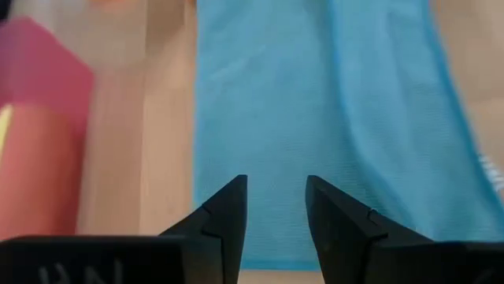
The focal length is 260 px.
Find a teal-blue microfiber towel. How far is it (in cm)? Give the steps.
Pixel: (327, 103)
Opposite edges: (195, 134), (470, 134)
Size in pixels = 470 − 195 = 275 px
True size ≈ 19.7 cm
Distance from the camera = focal length × true size / size in pixels = 260 × 19.7 / 275 = 18.6 cm
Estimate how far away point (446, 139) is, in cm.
16.4
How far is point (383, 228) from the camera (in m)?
0.062
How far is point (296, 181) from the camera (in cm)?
18.4
